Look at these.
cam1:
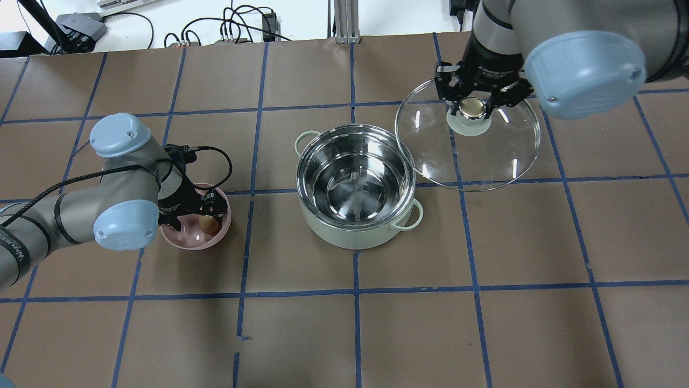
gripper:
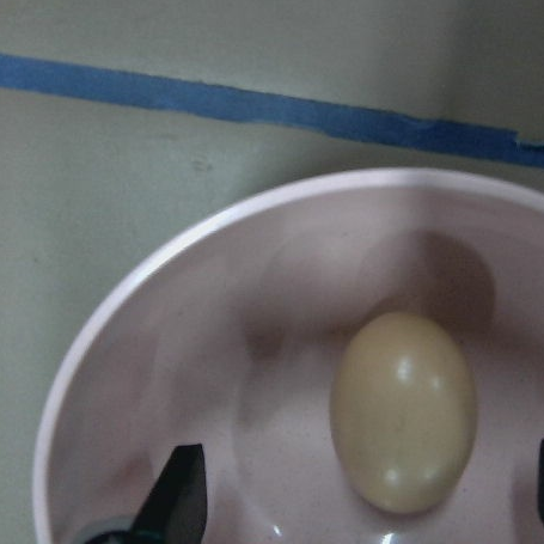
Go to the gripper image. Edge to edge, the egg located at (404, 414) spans 4.0 centimetres.
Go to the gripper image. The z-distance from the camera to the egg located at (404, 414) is 14.6 centimetres.
